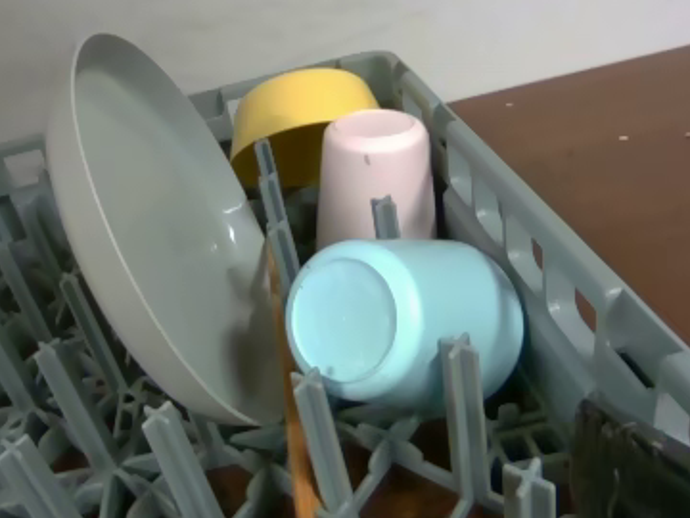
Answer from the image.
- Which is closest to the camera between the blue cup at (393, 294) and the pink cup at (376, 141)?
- the blue cup
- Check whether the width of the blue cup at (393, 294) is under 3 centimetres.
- nope
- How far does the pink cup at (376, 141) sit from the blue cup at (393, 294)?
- 135 millimetres
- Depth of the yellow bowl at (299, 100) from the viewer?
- 398 millimetres
